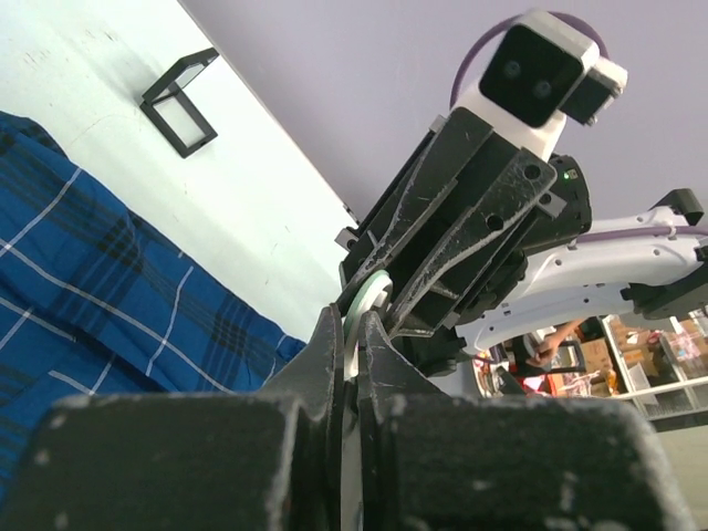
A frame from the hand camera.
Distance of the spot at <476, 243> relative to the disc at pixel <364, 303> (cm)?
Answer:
7.2 centimetres
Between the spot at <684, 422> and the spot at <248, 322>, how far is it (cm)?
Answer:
441.9 centimetres
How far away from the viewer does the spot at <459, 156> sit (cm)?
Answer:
20.7 centimetres
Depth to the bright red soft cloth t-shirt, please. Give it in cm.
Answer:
I can't tell, because I don't see any bright red soft cloth t-shirt.
